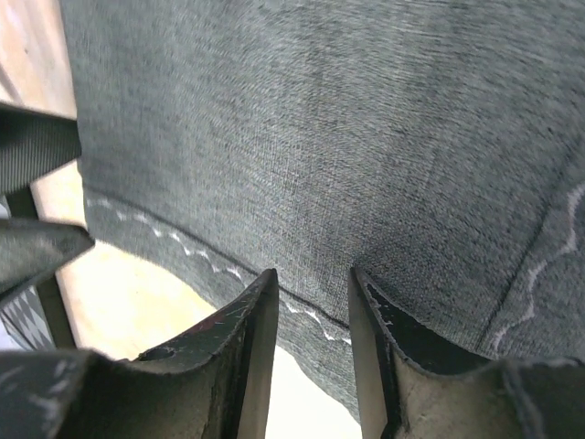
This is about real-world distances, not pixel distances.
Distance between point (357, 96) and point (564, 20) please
56 mm
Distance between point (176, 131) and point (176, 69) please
28 mm
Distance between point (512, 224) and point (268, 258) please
103 mm
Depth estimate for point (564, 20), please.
82 mm
